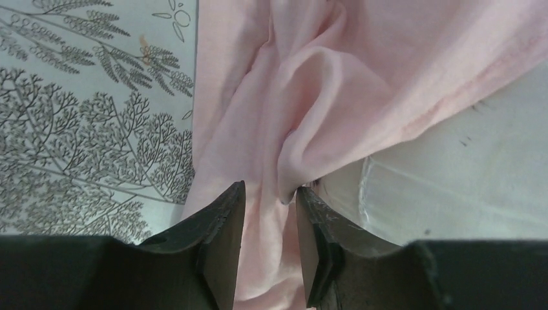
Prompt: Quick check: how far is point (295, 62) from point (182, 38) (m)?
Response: 0.064 meters

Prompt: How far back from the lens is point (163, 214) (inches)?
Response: 6.6 inches

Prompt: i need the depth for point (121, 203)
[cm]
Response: 15.3 centimeters

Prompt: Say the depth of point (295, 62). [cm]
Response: 13.8 centimeters

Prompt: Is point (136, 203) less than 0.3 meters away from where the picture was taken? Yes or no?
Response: Yes

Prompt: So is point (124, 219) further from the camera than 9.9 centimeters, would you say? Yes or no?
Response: Yes

